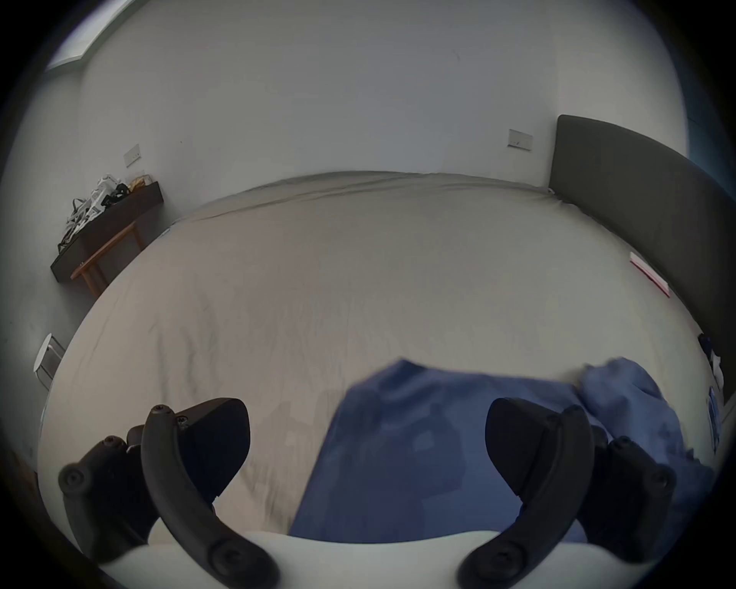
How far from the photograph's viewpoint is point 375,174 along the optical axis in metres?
0.842

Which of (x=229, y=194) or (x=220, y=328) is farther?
(x=229, y=194)

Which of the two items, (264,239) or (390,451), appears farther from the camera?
(264,239)

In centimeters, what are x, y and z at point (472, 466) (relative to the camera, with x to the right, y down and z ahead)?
(7.9, 13.0, 11.9)

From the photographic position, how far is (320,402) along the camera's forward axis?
0.565 ft

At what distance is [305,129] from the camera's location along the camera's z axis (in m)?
0.745

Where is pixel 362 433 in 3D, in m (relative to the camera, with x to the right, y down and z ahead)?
(-0.004, 0.109, 0.150)

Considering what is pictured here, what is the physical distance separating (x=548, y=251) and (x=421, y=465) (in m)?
0.471

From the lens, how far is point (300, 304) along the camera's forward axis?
26.9cm

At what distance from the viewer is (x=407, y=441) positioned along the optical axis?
0.141 meters

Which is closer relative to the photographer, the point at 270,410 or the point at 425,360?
the point at 270,410

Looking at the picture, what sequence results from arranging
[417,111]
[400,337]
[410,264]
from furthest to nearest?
[417,111] → [410,264] → [400,337]

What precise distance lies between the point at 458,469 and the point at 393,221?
444 mm

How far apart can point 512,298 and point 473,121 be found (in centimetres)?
100.1

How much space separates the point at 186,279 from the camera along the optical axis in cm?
33.5

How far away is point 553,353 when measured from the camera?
18.5 cm

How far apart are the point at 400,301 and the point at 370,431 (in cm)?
15.6

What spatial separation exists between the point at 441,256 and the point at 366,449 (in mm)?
295

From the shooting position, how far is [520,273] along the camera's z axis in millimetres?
300

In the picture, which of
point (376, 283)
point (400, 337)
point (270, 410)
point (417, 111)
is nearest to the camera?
point (270, 410)

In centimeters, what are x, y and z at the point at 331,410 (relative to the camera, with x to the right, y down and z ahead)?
(-3.1, 9.7, 16.7)

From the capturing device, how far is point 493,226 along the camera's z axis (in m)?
0.437

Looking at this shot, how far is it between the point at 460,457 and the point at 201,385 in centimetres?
25.6
